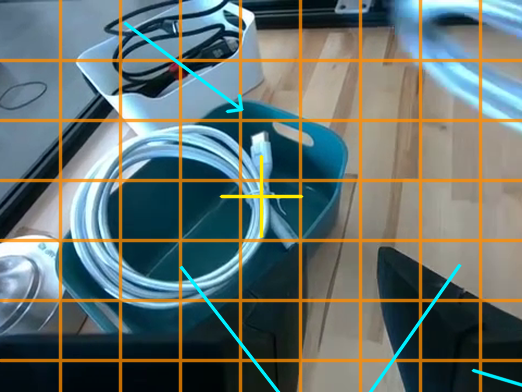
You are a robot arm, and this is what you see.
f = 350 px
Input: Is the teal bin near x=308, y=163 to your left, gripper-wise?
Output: yes
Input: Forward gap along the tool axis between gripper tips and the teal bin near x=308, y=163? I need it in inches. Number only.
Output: 8.7
